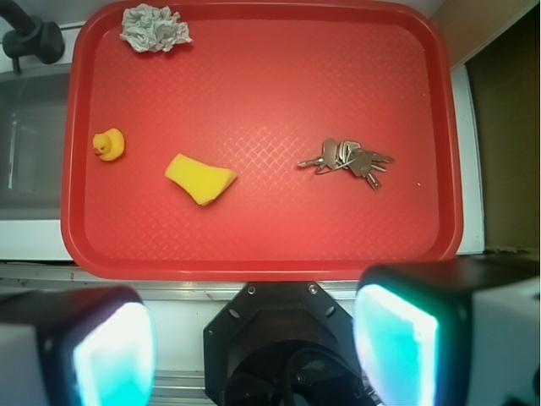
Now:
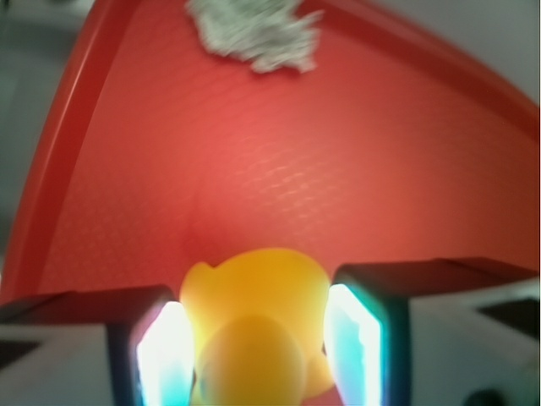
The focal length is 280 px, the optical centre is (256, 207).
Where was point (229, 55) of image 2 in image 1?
[148, 50]
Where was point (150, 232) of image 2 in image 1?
[136, 158]
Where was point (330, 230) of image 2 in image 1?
[236, 122]
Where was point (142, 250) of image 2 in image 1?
[135, 170]
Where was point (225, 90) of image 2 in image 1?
[153, 71]
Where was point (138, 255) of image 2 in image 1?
[134, 173]
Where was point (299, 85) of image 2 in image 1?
[191, 53]
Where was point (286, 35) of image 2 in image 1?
[169, 30]
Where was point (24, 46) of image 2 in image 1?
[40, 89]
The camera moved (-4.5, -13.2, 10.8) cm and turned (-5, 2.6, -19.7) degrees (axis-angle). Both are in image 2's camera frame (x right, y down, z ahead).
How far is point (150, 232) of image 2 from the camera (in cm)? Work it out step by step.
Same point in image 1: (136, 158)
Lens distortion: small
Corrected for the turn = (136, 158) rotated by (5, -2.6, 19.7) degrees = (147, 90)
Disparity in y = 90 - 232 = -142 px
Pixels from centre = 90 - 207 = -117 px
Depth = (focal length × move down - pixels from centre × move ahead) / disparity = (280 × (-13.2) - (-117) × 10.8) / (-142) = (-3696 - (-1263.6)) / (-142) = -2432.4 / (-142) = 17.1 cm
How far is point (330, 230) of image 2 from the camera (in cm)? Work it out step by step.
Same point in image 1: (236, 122)
Lens distortion: small
Corrected for the turn = (236, 122) rotated by (5, -2.6, 19.7) degrees = (258, 91)
Disparity in y = 91 - 230 = -139 px
Pixels from centre = 91 - 207 = -116 px
Depth = (focal length × move down - pixels from centre × move ahead) / disparity = (280 × (-13.2) - (-116) × 10.8) / (-139) = (-3696 - (-1252.8)) / (-139) = -2443.2 / (-139) = 17.6 cm
